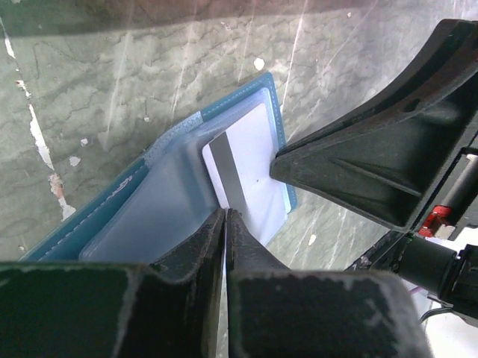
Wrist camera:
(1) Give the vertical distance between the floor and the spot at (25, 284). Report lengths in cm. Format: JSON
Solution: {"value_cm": 9.9}
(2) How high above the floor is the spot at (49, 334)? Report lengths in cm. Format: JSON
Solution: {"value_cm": 10.4}
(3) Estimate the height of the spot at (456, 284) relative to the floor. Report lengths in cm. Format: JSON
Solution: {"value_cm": 8.4}
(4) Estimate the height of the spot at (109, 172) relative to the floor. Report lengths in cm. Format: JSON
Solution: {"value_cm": 0.0}
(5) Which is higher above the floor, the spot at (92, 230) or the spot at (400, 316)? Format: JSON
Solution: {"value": "spot at (400, 316)"}
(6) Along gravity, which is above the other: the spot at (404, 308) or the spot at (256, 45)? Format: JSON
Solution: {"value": "spot at (404, 308)"}
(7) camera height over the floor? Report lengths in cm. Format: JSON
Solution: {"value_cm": 13.2}
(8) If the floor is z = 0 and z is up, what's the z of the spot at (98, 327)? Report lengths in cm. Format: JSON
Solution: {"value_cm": 10.7}
